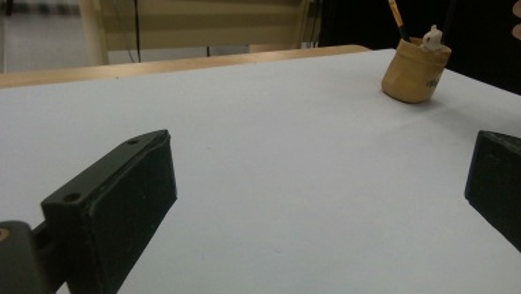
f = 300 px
true width of the tan cup (centimeters) = 7.1
